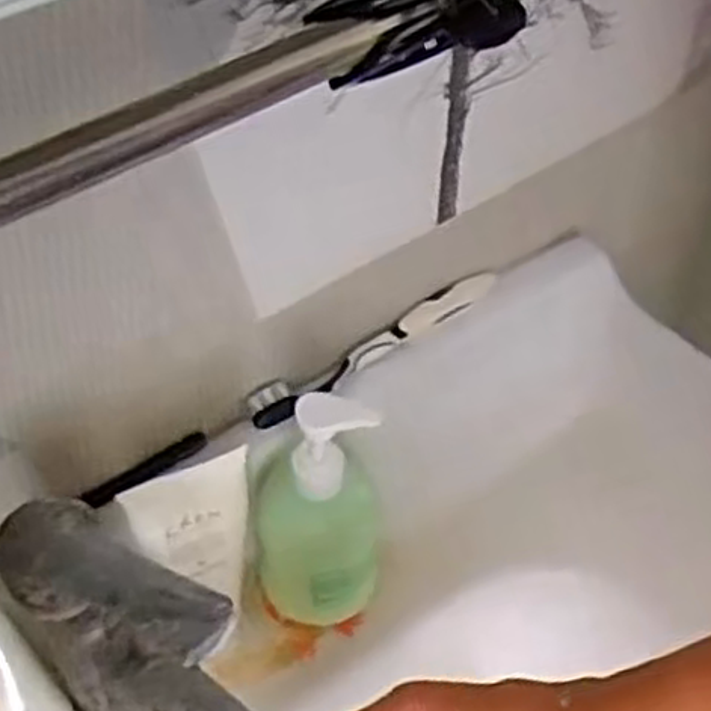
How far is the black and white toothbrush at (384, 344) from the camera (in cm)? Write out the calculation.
Opposite edges: (252, 424), (493, 273)
Actual span across the line of sight ≈ 17.0 cm
Apparent span = sqrt((493 - 252)^2 + (424 - 273)^2) = 284 px
Focal length ≈ 1050 px
Distance from the camera = focal length * actual span / apparent span = 1050 * 17.0 / 284 = 62.9 cm
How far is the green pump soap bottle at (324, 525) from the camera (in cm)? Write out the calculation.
Opposite edges: (317, 393), (315, 628)
Actual span across the line of sight ≈ 12.2 cm
Apparent span = sqrt((317 - 315)^2 + (628 - 393)^2) = 235 px
Distance from the camera = focal length * actual span / apparent span = 1050 * 12.2 / 235 = 54.5 cm
